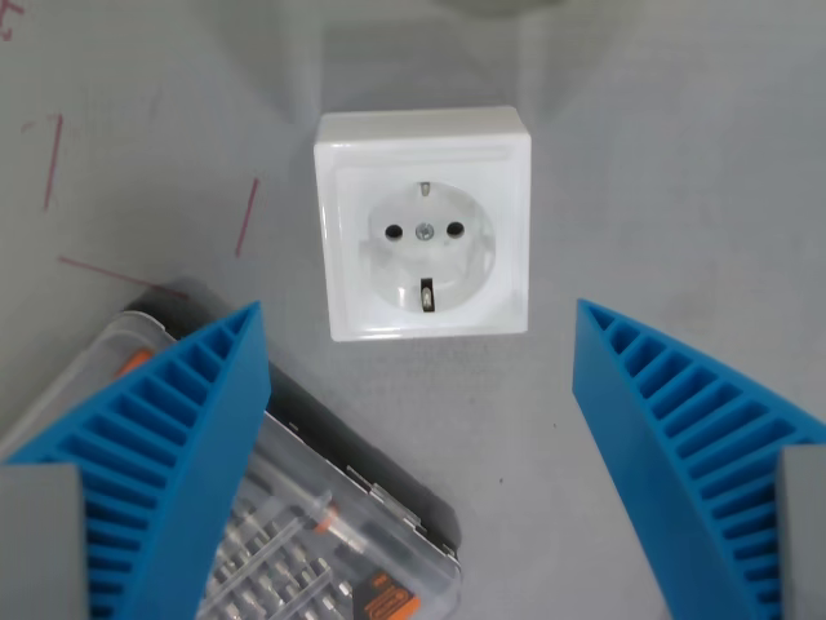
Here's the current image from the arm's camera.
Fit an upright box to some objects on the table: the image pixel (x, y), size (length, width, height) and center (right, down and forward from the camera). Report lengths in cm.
- white power socket: [425, 215], [6.1, 5.9, 4.9], [0.3, -3.0, 24.6] cm

